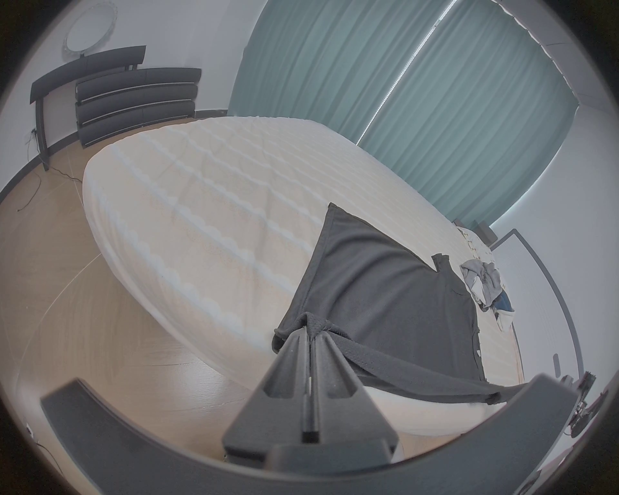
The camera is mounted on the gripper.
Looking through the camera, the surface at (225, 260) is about 19.1 centimetres away.
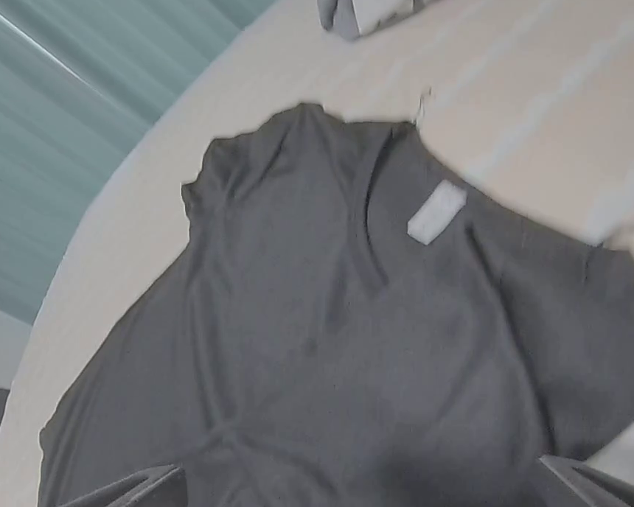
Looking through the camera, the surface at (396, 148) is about 25.1 centimetres away.
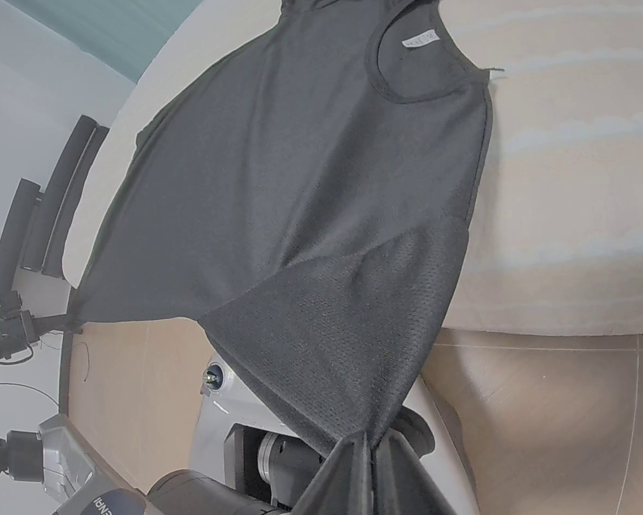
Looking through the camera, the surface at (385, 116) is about 20.4 centimetres away.
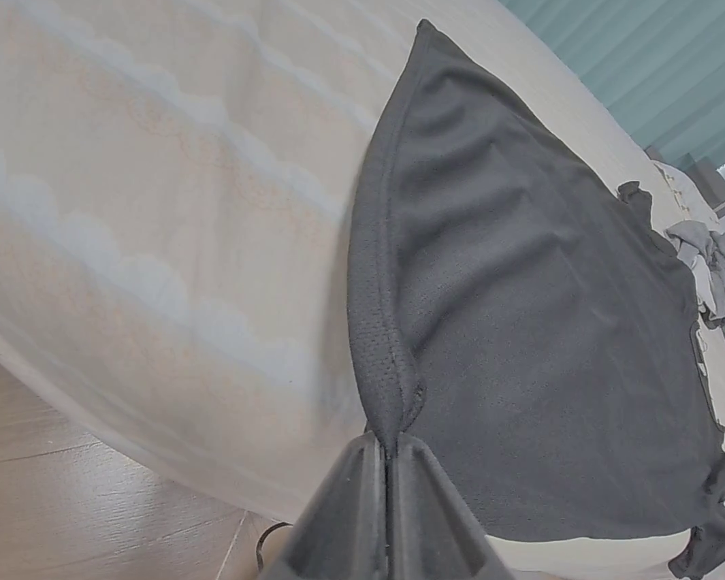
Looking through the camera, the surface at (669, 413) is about 26.6 centimetres away.
